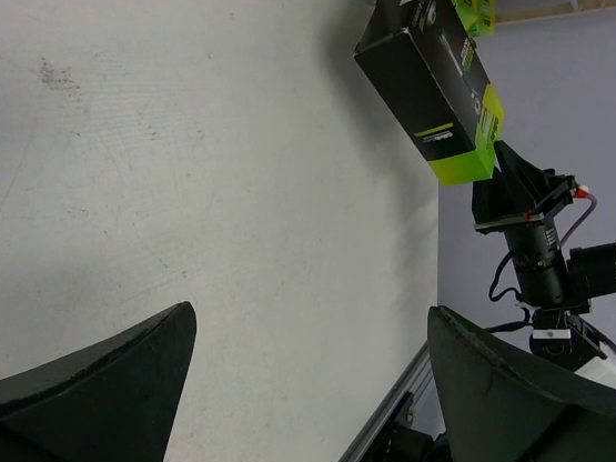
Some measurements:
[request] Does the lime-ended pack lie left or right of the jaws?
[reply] right
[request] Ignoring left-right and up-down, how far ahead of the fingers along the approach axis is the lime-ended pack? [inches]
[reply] 10.7
